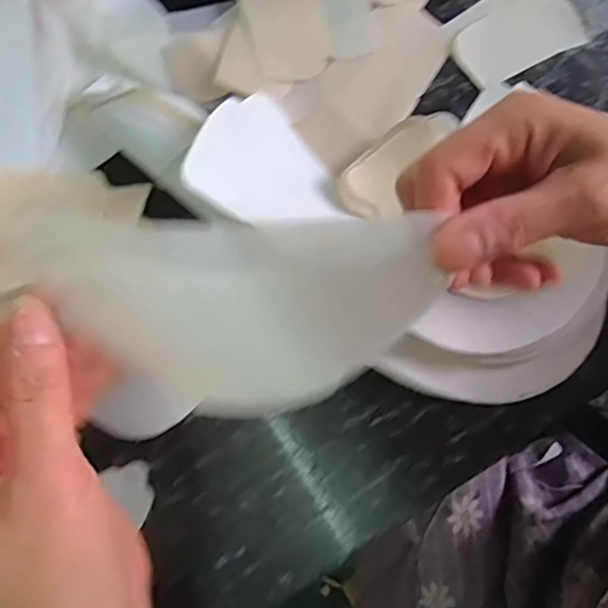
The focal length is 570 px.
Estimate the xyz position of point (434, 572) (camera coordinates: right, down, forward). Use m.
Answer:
(0.095, 0.190, 0.421)

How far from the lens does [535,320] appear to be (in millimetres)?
297

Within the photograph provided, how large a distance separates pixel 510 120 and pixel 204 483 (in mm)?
235

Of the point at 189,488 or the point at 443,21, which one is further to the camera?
the point at 443,21

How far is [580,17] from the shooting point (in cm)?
35.8

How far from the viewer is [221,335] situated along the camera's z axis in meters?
0.216

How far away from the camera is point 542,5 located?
0.360 metres

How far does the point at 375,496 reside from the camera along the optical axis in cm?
31.0

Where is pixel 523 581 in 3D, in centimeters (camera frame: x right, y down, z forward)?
(15.1, 18.6, 39.4)

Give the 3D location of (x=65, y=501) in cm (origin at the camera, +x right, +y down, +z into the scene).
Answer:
(-6.8, 5.6, 18.3)

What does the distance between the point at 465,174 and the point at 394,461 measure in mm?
174

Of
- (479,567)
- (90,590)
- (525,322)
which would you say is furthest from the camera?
(479,567)

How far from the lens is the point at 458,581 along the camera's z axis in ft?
1.357

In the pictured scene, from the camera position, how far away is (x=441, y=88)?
1.168ft

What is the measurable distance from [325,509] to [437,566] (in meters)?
0.161

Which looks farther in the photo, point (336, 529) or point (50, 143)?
point (50, 143)

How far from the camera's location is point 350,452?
0.314m

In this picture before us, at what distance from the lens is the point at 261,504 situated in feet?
1.028

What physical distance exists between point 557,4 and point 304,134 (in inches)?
8.04

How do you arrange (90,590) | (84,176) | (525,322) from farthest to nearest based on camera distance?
(84,176), (525,322), (90,590)

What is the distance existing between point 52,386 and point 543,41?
1.164 ft

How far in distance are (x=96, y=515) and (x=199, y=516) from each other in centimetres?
12.9
